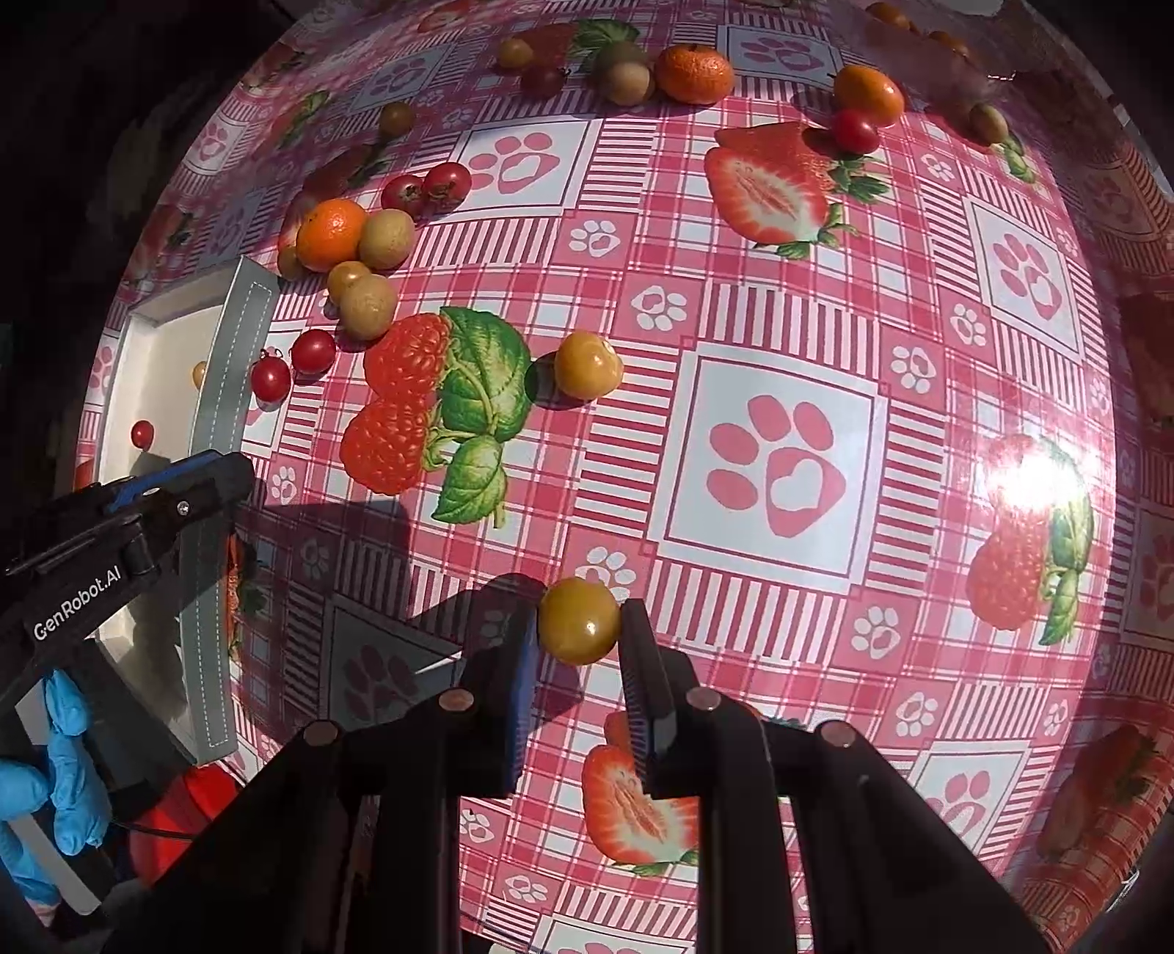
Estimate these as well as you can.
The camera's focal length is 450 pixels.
1. Does the yellow cherry tomato at (580, 621) stretch wider than 4 cm? Reply YES or NO.
NO
2. Which is closer to the camera if you compare the lone yellow tomato at (588, 365) and the yellow cherry tomato at (580, 621)?
the yellow cherry tomato
3. Report the depth value at the strawberry-print tablecloth at (771, 456). Roughly is fine.
13 cm
